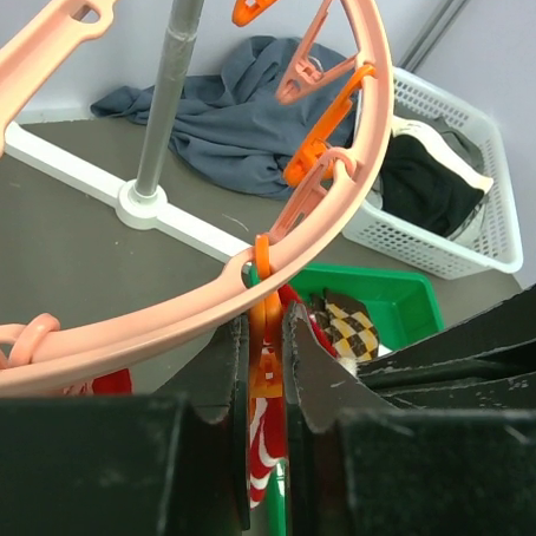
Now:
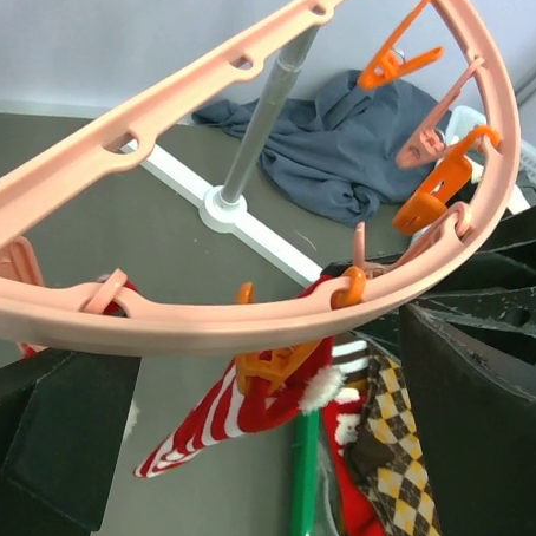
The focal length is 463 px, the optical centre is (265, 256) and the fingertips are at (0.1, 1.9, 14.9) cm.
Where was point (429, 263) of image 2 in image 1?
[330, 211]
